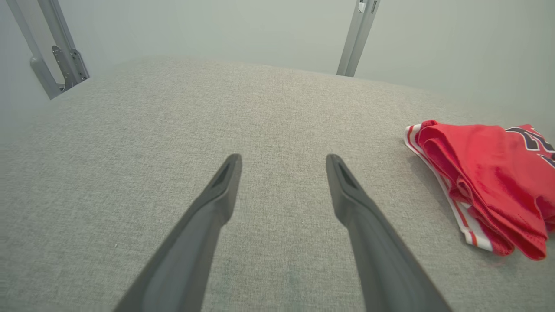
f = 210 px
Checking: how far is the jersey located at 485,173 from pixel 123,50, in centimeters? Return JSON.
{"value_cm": 101.7}
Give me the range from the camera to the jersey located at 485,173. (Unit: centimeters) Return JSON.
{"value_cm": 19.7}
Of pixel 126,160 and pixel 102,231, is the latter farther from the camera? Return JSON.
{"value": false}
